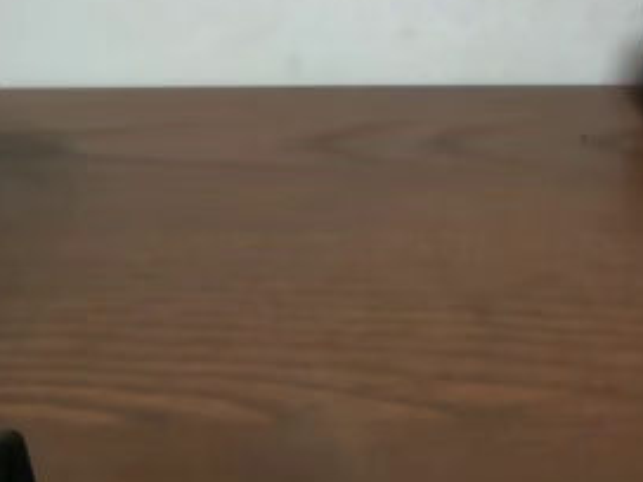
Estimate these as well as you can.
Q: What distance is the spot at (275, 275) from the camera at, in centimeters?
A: 40.9 centimeters
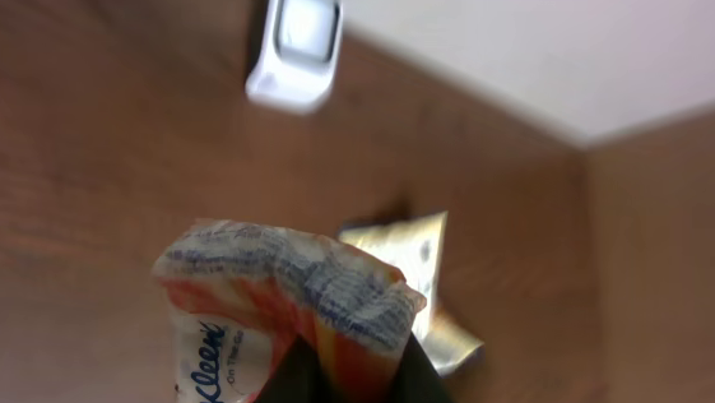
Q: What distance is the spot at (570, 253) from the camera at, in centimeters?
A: 86.4 centimeters
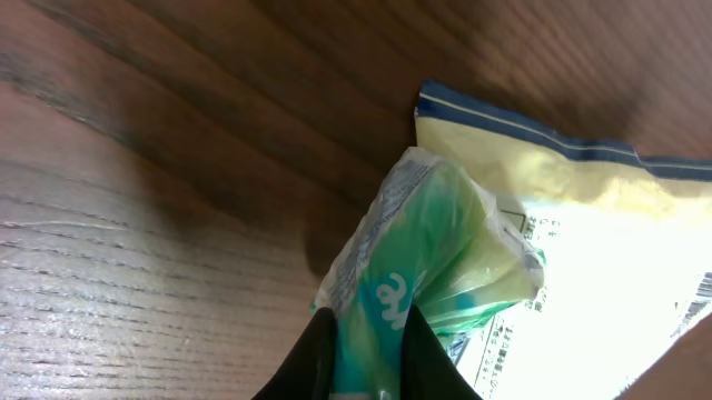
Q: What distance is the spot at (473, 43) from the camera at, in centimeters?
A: 12.4 centimeters
